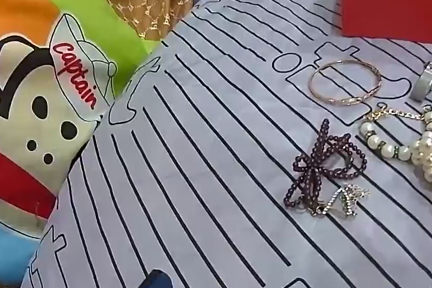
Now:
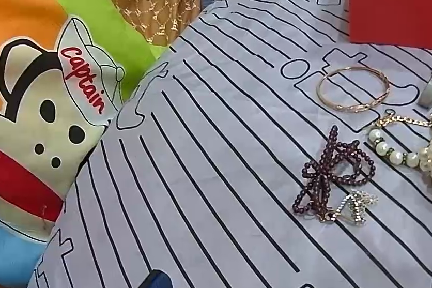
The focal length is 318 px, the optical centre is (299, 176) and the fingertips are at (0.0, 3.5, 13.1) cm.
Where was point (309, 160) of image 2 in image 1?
[300, 154]
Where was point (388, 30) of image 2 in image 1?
[381, 24]
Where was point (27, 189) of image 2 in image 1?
[20, 186]
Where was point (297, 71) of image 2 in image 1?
[289, 64]
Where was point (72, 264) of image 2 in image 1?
[65, 260]
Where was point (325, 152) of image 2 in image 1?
[316, 145]
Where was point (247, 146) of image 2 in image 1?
[238, 139]
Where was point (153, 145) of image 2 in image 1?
[144, 139]
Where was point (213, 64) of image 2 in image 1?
[204, 59]
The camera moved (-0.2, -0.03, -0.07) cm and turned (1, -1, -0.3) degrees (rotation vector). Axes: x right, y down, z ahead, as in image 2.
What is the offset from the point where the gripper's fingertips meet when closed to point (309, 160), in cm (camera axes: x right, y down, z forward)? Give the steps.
Same point in image 1: (300, 154)
Lens distortion: small
With the camera's turn undone = (300, 154) rotated by (-1, 1, 0.3) degrees = (306, 160)
Disparity in x = 306 - 309 = -3 px, too small to triangulate
Estimated depth ~ 21.5 cm
Right of the camera = (x - centre x) * depth / focal length = (309 - 299) * 21.5 / 318 = 0.7 cm
Down from the camera = (y - centre y) * depth / focal length = (160 - 176) * 21.5 / 318 = -1.1 cm
Offset = (right, down, depth) - fingertips = (0.7, -1.1, 21.5) - (0.0, 3.5, 13.1) = (0.7, -4.6, 8.4) cm
Between the fingers? no
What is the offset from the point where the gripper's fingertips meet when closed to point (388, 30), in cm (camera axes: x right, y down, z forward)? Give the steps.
Same point in image 1: (381, 24)
Lens distortion: too large to triangulate
Estimated depth ~ 26.8 cm
Right of the camera ~ 8.3 cm
Down from the camera ~ -13.6 cm
Offset = (right, down, depth) - fingertips = (8.3, -13.6, 26.8) - (0.0, 3.5, 13.1) = (8.3, -17.1, 13.7) cm
Between the fingers? no
